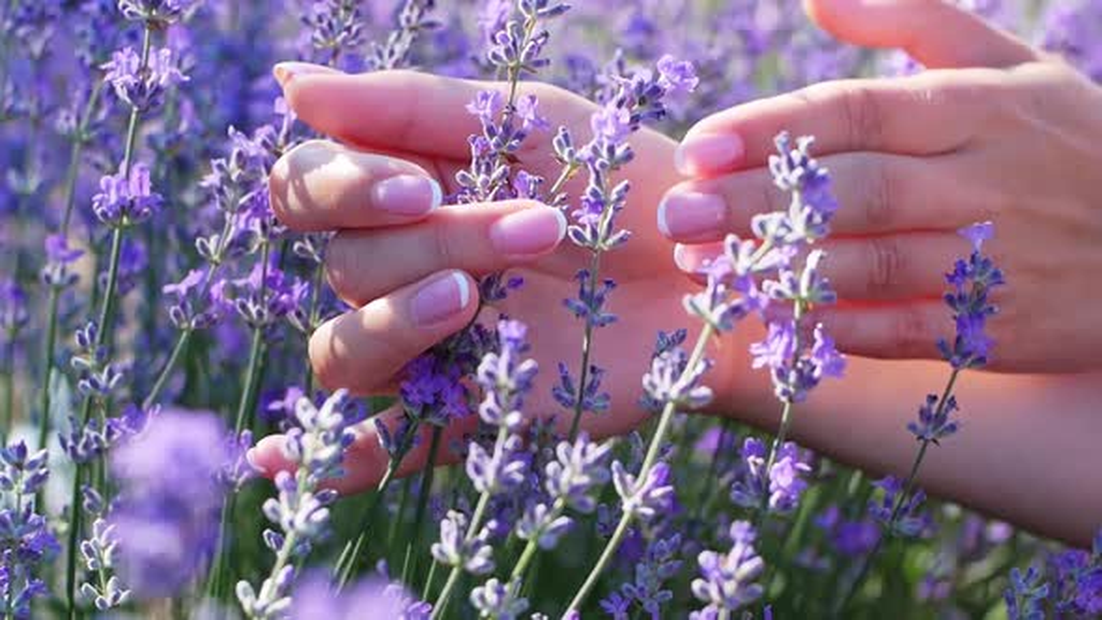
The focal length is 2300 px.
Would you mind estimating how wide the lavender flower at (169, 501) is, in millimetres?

I'd estimate 18 mm.

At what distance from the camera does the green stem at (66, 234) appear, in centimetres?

It's 64.1 cm away.

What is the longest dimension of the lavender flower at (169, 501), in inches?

Probably 1.4 in.

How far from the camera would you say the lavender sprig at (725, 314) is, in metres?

Estimated at 0.433 m.

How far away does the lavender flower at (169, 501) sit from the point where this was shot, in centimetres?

I'd estimate 42.1 cm.

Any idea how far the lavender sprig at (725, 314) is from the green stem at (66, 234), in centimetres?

Around 26.8 cm, point to point.

